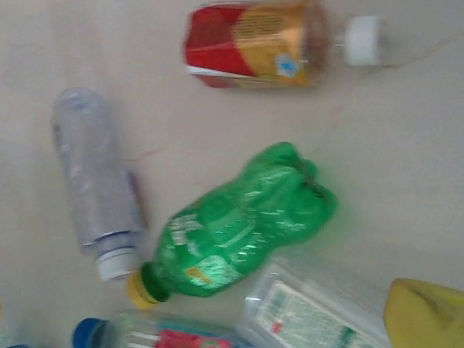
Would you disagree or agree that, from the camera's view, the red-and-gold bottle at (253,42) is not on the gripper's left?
Agree

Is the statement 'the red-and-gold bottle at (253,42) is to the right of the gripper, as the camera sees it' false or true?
True

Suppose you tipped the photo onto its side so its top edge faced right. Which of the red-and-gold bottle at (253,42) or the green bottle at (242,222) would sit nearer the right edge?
The red-and-gold bottle

